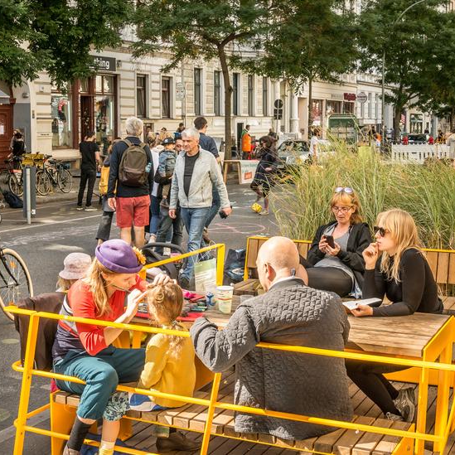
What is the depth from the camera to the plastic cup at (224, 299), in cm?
548.8
